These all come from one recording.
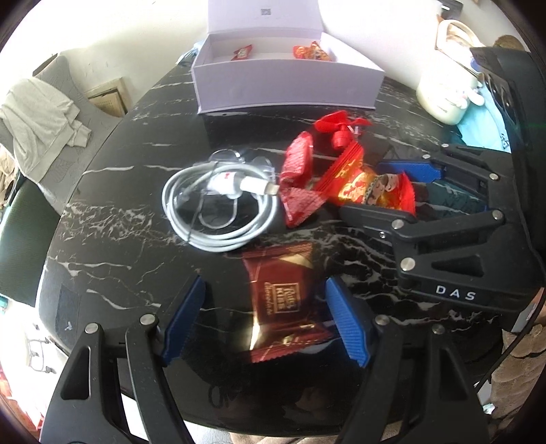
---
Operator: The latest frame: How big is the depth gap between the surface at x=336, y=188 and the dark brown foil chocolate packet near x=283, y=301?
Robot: It's 29 mm farther away.
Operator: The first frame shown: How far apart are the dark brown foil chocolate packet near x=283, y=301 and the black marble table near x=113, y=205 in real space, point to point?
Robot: I get 161 mm.
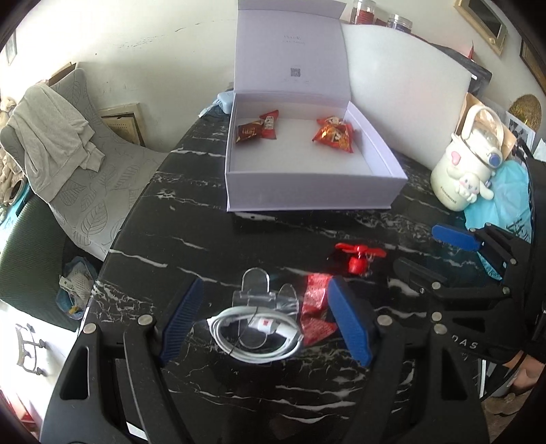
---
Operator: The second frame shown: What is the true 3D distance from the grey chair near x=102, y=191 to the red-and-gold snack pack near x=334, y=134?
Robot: Roughly 743 mm in a straight line.
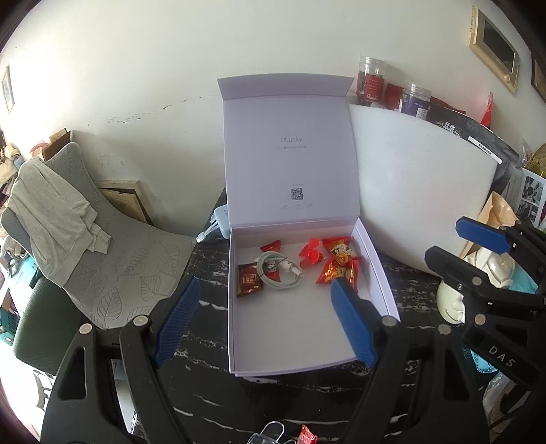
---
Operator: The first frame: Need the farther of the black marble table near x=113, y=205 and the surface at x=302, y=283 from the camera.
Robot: The black marble table near x=113, y=205.
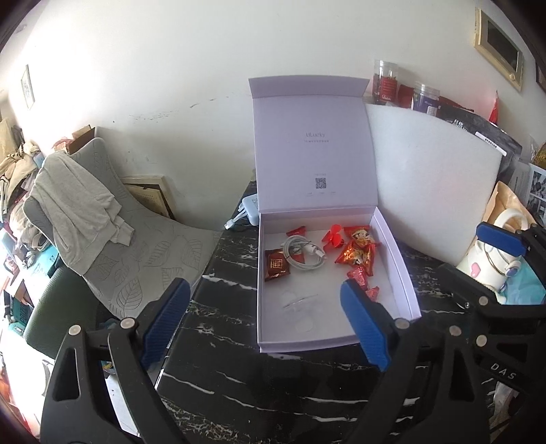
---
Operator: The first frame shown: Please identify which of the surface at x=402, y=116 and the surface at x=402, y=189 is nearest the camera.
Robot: The surface at x=402, y=189 is closer to the camera.
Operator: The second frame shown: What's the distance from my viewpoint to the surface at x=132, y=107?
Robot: Somewhere near 642 mm.
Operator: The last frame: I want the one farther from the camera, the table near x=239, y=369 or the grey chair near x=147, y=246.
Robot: I think the grey chair.
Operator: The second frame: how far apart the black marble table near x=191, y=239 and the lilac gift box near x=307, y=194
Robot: Around 137 mm, point to point.
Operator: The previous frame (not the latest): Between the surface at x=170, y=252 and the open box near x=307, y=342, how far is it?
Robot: Close to 619 mm.
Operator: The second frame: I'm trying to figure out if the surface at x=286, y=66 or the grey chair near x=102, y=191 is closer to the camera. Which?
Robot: The surface at x=286, y=66, I think.
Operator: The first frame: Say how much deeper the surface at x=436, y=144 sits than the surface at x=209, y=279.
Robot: The surface at x=436, y=144 sits 78 mm further back.
